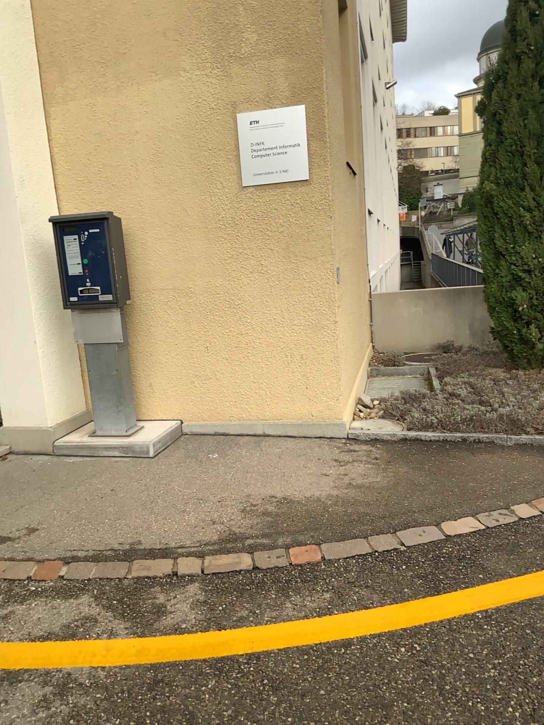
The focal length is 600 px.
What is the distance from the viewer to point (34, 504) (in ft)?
12.2

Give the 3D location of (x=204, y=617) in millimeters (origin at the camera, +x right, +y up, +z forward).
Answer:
(-280, -1103, 2525)

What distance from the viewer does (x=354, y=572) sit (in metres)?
2.86

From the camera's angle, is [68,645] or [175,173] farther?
[175,173]

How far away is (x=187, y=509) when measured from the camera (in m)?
3.53

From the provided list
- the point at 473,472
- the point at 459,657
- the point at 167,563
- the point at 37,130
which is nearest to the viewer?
the point at 459,657

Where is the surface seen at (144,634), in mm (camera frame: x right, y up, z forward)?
(-509, -1128, 2426)

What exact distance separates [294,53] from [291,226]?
119cm

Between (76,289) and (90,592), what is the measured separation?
2.36 metres

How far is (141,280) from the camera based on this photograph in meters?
4.76

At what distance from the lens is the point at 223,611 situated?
101 inches

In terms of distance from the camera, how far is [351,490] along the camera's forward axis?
3.73 meters

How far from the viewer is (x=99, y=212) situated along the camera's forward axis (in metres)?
4.69

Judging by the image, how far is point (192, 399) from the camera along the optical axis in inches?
191

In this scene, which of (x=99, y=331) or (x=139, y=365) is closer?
(x=99, y=331)

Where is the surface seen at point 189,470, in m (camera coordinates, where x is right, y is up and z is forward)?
(-0.56, -0.80, 4.17)

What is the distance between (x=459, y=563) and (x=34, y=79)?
4.38m

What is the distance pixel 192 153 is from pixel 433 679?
12.3 ft

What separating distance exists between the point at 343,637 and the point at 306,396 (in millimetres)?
2449

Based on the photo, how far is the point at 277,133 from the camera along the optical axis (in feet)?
14.2

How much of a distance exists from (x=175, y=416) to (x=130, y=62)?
2.72m

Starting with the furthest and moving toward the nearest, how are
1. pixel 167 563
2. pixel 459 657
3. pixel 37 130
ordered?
pixel 37 130 → pixel 167 563 → pixel 459 657
